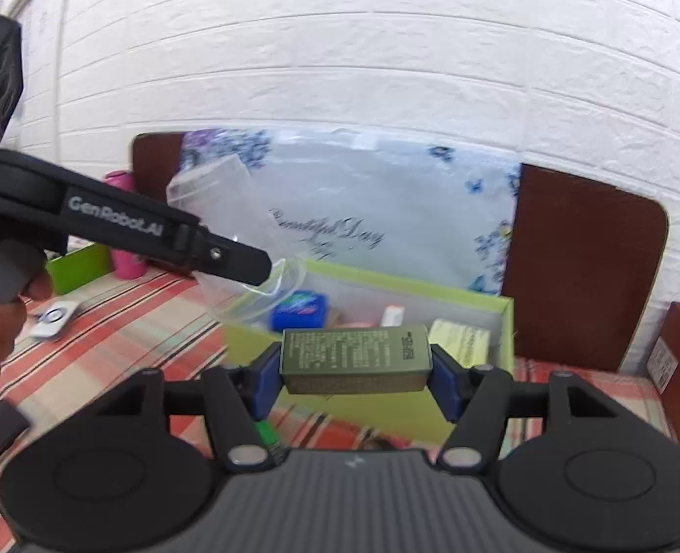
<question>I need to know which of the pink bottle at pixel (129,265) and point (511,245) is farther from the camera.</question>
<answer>The pink bottle at pixel (129,265) is more distant.</answer>
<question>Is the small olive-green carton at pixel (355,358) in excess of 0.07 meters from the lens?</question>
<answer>yes</answer>
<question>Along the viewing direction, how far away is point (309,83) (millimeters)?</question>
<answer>Roughly 433 millimeters.</answer>
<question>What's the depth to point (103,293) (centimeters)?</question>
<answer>Its depth is about 54.0 centimeters.</answer>
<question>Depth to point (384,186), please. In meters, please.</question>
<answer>0.427 meters.</answer>
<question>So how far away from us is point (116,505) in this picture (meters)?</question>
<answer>Estimated at 0.040 meters.</answer>
